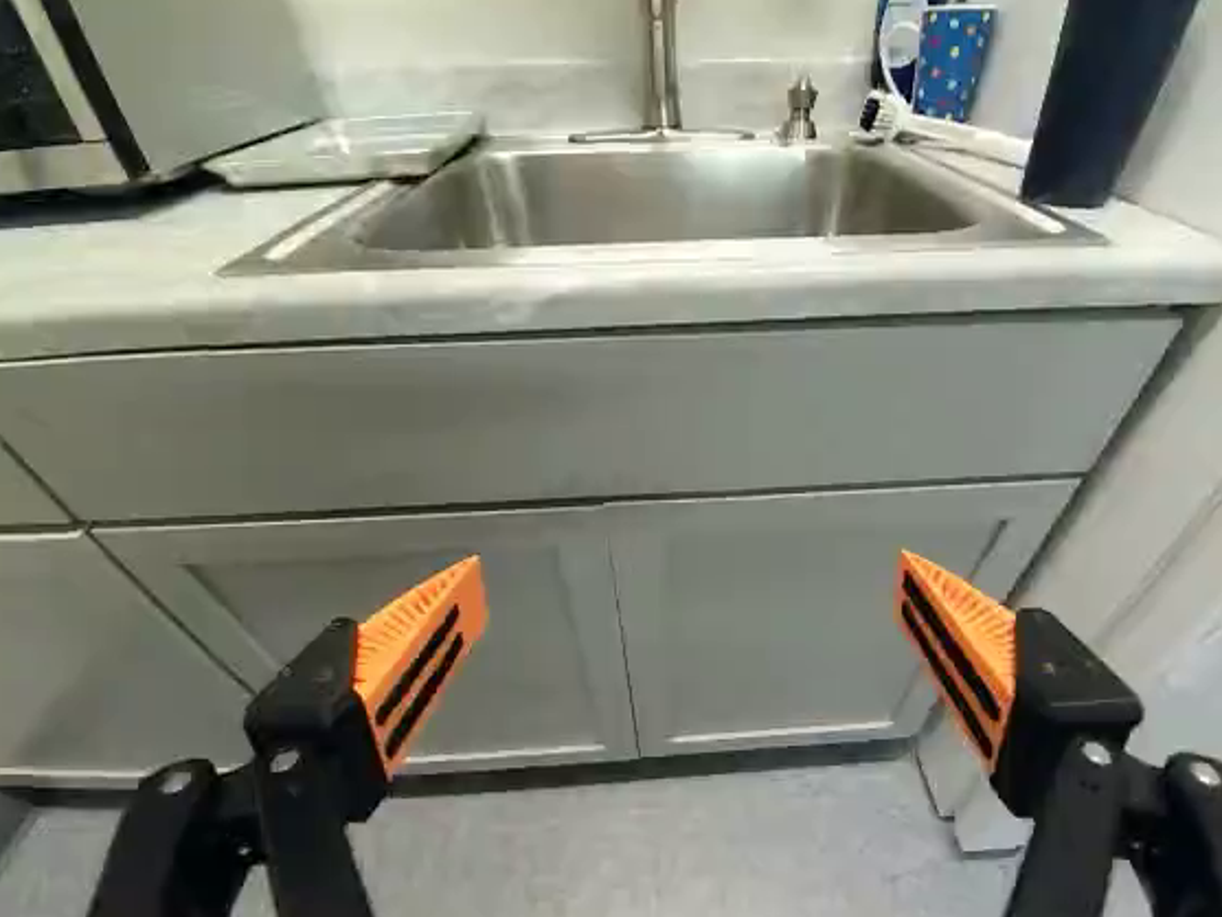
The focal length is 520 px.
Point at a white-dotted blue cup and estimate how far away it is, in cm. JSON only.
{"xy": [951, 58], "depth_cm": 63.7}
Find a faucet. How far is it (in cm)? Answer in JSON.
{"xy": [659, 36], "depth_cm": 63.9}
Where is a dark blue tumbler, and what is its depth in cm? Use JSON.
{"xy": [1113, 82], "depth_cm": 38.4}
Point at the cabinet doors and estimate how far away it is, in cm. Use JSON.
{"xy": [841, 639], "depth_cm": 67.3}
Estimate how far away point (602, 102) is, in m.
0.773
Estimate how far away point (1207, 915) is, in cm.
8.0
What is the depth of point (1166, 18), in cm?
35.2
